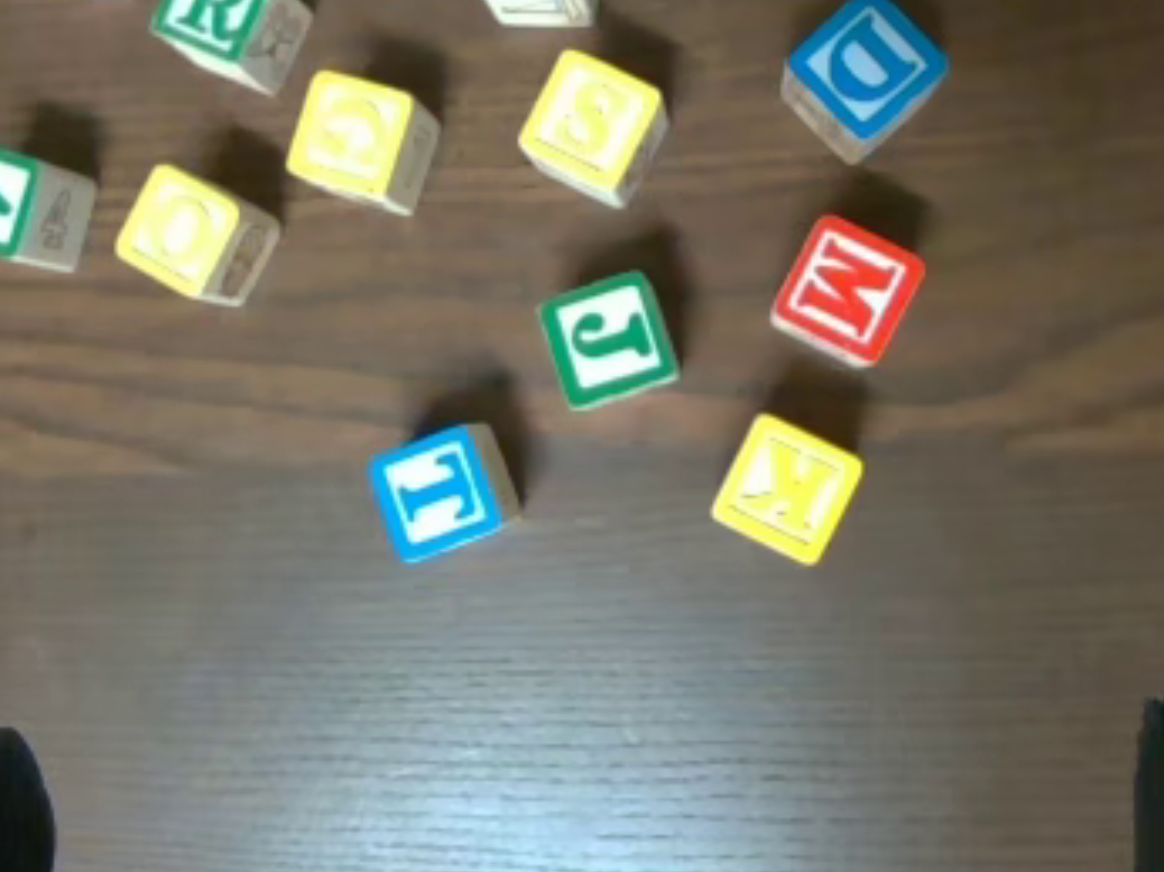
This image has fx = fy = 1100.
Tell me if the yellow block at (795, 476) would slide into a 0.05m opening without touching the sides. Yes
Q: distance between the green-R wooden cube at (233, 21) and the blue-lettered cube at (445, 489)? Roughly 0.15m
